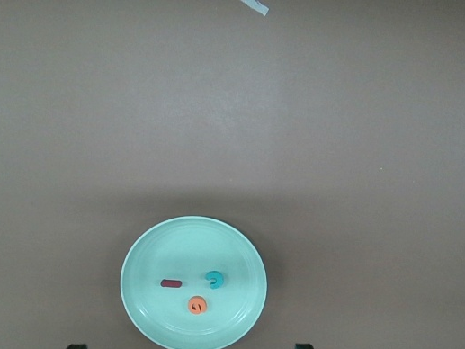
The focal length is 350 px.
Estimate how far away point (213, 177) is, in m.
0.47
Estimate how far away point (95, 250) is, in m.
0.49
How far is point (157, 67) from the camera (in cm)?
43.8
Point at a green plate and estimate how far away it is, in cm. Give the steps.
Location: (186, 247)
Opposite edges: (120, 284), (266, 284)
Size in pixels = 266 - 120 = 146 px
True size ≈ 19.7 cm
Distance from the camera = focal length · true size / size in pixels = 350 · 19.7 / 146 = 47.2 cm
